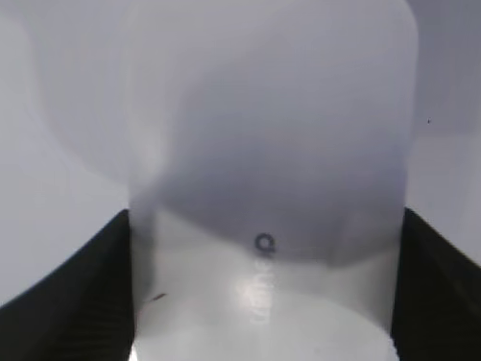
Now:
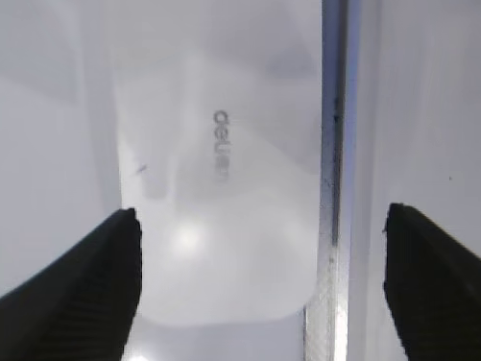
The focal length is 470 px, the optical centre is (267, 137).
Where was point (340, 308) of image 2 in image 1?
hidden
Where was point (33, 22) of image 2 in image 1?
out of view
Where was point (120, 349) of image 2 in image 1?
on the gripper
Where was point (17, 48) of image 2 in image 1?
out of view
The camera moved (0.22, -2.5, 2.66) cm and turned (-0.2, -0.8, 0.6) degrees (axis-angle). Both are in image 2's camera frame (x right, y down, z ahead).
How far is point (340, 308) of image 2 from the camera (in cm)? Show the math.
In image 1: hidden, so can't triangulate
Estimated depth ~ 19.4 cm
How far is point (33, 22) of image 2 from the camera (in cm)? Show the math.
In image 1: out of view, so can't triangulate
Estimated depth ~ 15.9 cm
